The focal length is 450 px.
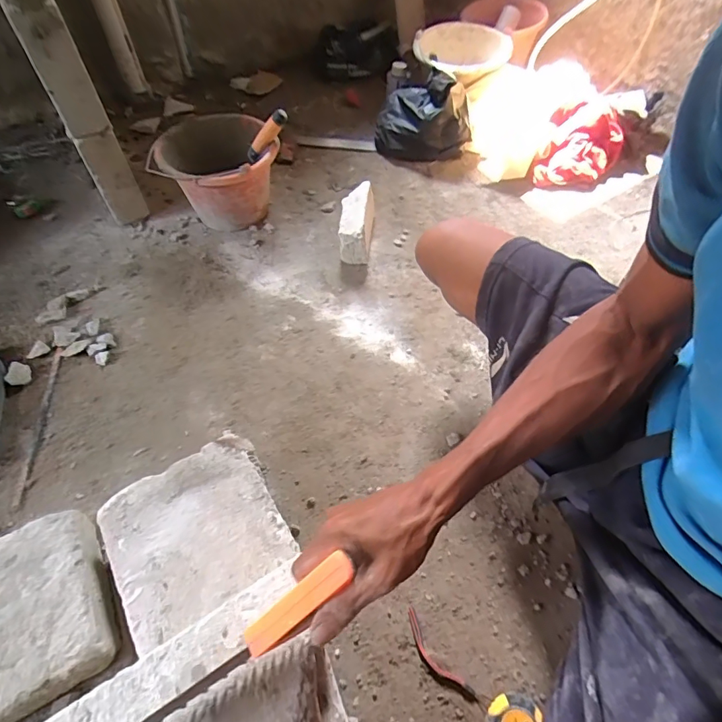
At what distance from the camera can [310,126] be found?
1.251m

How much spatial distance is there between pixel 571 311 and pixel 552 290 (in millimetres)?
34

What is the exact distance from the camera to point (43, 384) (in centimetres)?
79.1

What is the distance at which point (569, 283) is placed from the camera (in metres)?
0.518

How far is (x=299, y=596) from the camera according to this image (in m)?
0.336

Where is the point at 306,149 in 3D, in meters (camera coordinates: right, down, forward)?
(-0.150, -0.582, 1.227)

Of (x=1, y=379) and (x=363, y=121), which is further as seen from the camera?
(x=363, y=121)

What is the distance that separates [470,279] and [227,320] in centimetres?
48.8

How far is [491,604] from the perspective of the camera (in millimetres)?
584

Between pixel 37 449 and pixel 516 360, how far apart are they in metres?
0.753

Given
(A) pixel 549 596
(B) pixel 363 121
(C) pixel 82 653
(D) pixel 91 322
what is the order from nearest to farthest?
(C) pixel 82 653 → (A) pixel 549 596 → (D) pixel 91 322 → (B) pixel 363 121

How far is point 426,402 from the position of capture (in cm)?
76.5

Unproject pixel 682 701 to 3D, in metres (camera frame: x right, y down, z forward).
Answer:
(0.218, 0.231, 0.302)

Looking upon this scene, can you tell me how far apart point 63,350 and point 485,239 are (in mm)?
776

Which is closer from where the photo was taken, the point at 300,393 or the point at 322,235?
the point at 300,393

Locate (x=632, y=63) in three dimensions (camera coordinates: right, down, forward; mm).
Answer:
(789, -865, 1294)

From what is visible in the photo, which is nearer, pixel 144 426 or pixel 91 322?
pixel 144 426

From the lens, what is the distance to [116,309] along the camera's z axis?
0.898 metres

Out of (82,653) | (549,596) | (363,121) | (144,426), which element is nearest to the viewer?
(82,653)

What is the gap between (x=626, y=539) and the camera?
39.2 cm

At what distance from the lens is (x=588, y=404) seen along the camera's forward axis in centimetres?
37.1

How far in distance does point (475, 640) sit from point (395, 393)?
14.67 inches

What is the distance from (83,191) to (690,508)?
142.5cm
